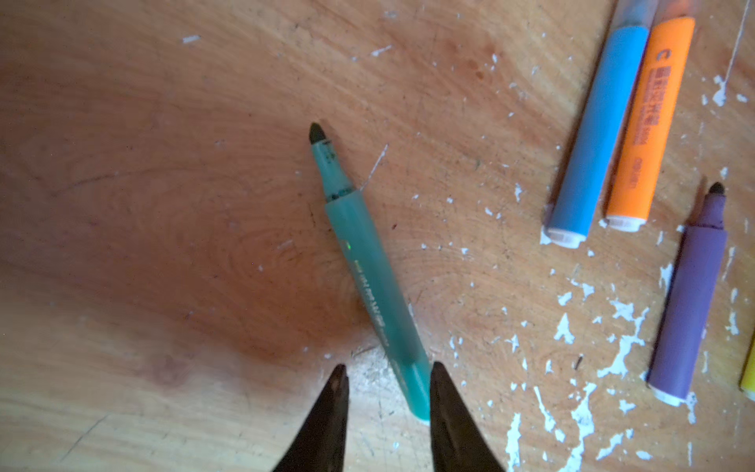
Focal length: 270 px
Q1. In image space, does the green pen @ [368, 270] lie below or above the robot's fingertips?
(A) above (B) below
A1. A

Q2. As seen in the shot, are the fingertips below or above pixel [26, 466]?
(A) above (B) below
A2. A

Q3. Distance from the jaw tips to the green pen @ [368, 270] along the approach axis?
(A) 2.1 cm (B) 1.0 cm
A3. A

